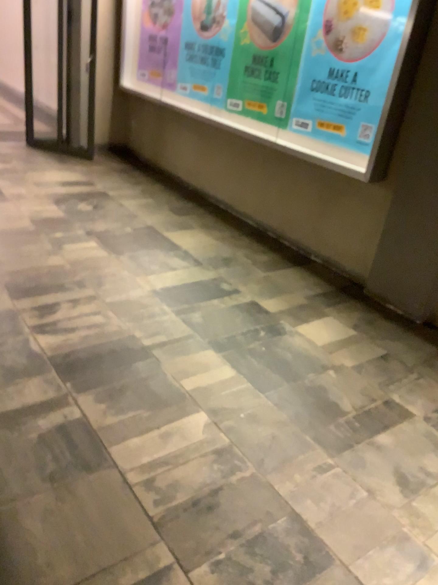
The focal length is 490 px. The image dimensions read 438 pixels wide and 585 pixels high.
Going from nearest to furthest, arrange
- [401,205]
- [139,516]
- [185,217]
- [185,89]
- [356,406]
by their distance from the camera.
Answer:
[139,516] < [356,406] < [401,205] < [185,217] < [185,89]

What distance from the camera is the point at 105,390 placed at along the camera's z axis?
213cm

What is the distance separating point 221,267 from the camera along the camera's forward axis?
3.37 m

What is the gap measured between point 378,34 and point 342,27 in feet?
1.02

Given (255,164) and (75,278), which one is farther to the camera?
(255,164)

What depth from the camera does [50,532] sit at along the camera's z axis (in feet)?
4.97

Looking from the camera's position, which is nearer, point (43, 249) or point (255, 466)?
point (255, 466)

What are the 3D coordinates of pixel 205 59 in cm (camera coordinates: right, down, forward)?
(-12, -212, 458)

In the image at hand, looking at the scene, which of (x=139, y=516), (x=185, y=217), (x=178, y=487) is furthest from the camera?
(x=185, y=217)

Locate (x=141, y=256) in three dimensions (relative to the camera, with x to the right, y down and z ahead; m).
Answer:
(-0.52, -0.21, 3.35)

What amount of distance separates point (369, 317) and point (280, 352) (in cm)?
83

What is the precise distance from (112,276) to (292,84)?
2.03 m

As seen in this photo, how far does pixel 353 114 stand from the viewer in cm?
331

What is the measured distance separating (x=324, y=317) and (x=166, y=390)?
4.04 feet

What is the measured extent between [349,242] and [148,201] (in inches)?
68.9

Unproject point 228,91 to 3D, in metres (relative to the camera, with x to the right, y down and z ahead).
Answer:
(0.09, -1.74, 4.38)

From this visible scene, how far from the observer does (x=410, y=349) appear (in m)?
2.82

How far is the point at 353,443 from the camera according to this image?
207 centimetres

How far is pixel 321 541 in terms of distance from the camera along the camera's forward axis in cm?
164

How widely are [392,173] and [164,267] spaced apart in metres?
1.59

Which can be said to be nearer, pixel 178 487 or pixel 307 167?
pixel 178 487

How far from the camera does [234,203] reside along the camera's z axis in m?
4.57

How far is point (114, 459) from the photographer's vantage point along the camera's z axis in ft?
5.94
